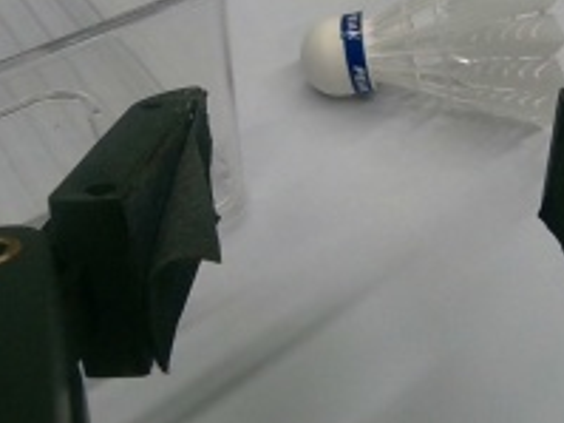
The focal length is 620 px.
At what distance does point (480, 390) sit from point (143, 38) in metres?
0.11

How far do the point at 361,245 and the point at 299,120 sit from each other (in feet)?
0.17

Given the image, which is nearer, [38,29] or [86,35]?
[86,35]

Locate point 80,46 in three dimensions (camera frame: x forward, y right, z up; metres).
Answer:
(0.111, -0.035, 0.029)

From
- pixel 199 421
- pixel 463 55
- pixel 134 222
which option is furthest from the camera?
pixel 463 55

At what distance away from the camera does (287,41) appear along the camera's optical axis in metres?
0.22

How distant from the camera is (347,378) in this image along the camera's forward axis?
15.5cm

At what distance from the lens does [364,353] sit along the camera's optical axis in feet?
0.52

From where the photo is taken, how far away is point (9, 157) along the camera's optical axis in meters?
0.20

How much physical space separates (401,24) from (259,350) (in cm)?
10.3

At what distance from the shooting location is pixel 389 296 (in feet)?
0.55

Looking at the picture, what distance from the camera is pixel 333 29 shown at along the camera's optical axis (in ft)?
0.62

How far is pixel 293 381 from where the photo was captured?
0.15 meters

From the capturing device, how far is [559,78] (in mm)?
160

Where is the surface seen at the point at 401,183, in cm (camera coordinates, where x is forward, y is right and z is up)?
(18.7, 3.7, 0.9)

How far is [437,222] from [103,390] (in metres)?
0.10

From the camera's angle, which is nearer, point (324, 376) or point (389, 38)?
point (324, 376)

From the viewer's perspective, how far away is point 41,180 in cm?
19.0

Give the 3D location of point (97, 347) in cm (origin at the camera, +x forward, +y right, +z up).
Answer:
(8.3, -2.3, -1.7)

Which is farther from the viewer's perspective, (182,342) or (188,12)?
(182,342)

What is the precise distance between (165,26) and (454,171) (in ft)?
0.35

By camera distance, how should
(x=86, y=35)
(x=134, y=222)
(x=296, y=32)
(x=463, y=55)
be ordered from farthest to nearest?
(x=296, y=32) → (x=463, y=55) → (x=86, y=35) → (x=134, y=222)

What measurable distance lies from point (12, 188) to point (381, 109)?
0.12m
